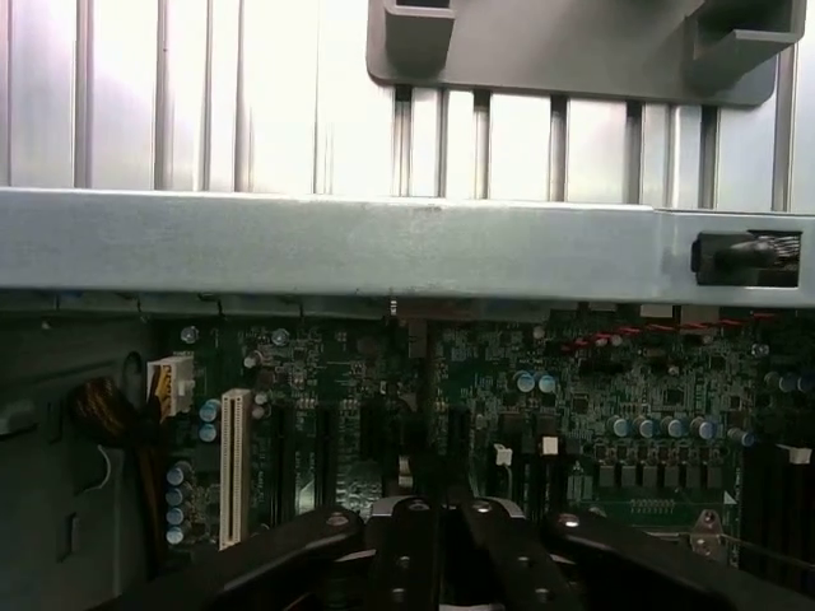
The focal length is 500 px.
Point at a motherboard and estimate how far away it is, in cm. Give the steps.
Location: (620, 413)
Edge pixels: (168, 438), (796, 417)
Span in pixels = √((796 − 168)² + (438 − 417)²) = 628 px
True span ≈ 29.9 cm
Distance = focal length × true span / span in pixels = 500 × 29.9 / 628 = 23.8 cm
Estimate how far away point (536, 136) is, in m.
0.253
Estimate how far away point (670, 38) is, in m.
0.251
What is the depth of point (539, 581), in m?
0.079
